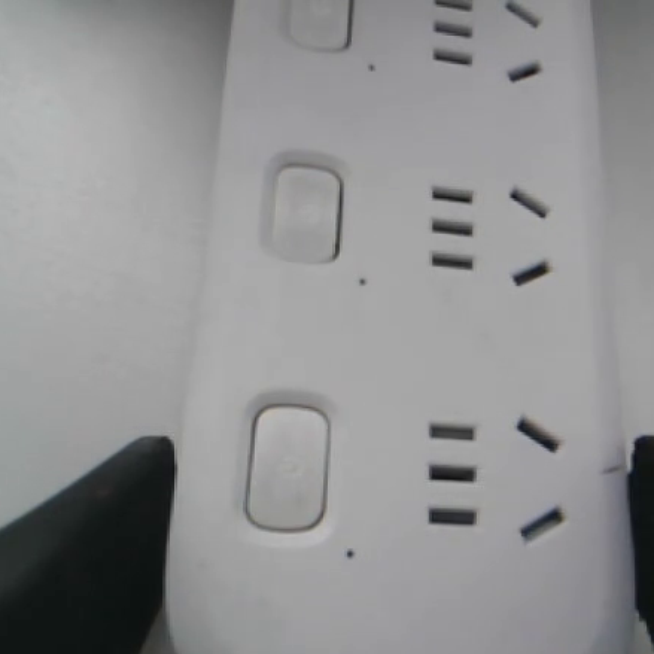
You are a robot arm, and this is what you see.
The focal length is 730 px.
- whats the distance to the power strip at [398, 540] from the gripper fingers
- Around 1.2 centimetres
